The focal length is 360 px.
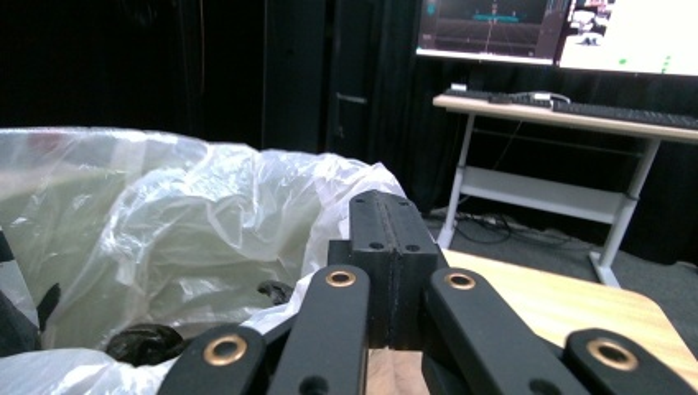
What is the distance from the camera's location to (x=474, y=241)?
6.029ft

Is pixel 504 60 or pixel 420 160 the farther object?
pixel 420 160

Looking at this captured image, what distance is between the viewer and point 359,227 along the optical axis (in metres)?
0.09

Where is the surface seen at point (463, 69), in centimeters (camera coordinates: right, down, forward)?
(58.3, -64.6, 181.0)

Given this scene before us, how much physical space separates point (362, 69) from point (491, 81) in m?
0.65

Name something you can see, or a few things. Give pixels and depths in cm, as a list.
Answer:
- bag [167,204]: 22.6 cm

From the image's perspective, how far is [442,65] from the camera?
186.3 cm

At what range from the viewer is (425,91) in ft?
6.36

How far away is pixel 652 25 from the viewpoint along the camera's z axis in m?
1.32

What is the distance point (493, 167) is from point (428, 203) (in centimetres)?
39.4

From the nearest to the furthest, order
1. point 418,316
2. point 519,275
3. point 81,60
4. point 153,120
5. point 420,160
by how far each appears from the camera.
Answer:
point 418,316
point 519,275
point 81,60
point 153,120
point 420,160

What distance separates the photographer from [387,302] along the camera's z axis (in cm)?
8.3

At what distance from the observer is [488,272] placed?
489mm

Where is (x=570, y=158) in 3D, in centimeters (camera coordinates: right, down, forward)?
(107.0, -18.5, 171.6)

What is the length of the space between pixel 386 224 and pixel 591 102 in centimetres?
194.8

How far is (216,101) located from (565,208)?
1624 mm

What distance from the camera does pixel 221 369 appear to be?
0.170ft

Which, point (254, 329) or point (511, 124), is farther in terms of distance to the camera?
point (511, 124)
